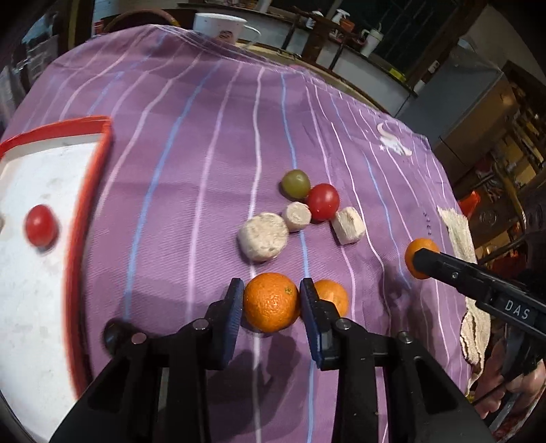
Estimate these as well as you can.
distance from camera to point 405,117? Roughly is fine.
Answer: 1.31 m
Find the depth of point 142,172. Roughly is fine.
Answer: 0.15 m
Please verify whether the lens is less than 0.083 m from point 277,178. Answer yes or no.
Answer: no
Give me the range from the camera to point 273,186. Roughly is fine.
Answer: 0.19 m
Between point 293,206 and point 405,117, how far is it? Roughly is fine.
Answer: 1.84 m
